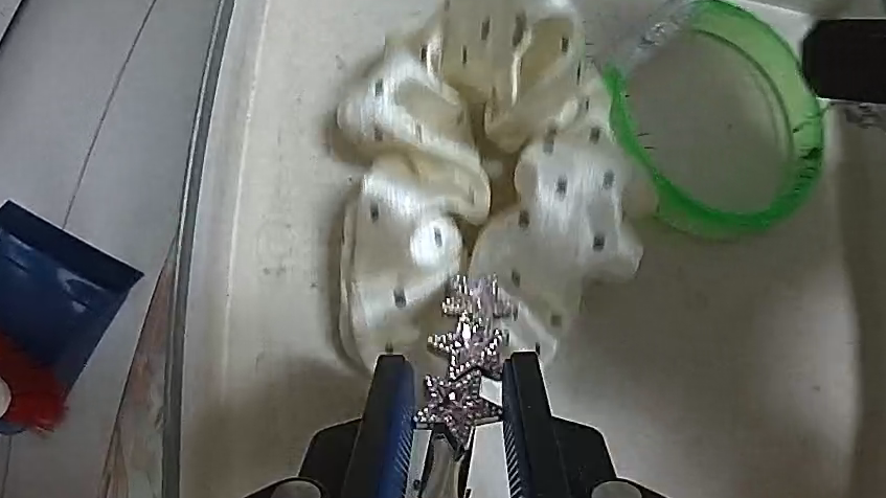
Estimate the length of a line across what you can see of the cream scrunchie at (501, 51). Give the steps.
Physical size ≈ 6.1 cm
Edge pixels: (367, 170), (633, 162)
Size in the image = √((633 − 367)² + (170 − 162)²) = 266 px
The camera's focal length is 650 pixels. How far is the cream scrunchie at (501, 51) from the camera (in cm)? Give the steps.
Depth = focal length × physical size / size in the image = 650 × 6.1 / 266 = 14.9 cm
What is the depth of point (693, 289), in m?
0.174
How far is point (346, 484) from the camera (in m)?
0.080
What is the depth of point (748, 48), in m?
0.195
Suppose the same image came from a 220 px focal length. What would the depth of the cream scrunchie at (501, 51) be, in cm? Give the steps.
Depth = focal length × physical size / size in the image = 220 × 6.1 / 266 = 5.0 cm
